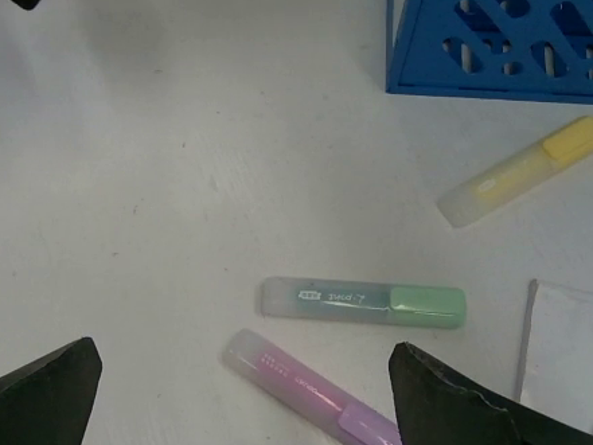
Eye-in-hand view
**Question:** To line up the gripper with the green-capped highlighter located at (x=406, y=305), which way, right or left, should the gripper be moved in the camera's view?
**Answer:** Right.

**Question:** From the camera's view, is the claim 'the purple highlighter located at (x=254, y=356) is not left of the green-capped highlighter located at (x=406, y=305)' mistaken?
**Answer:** Yes.

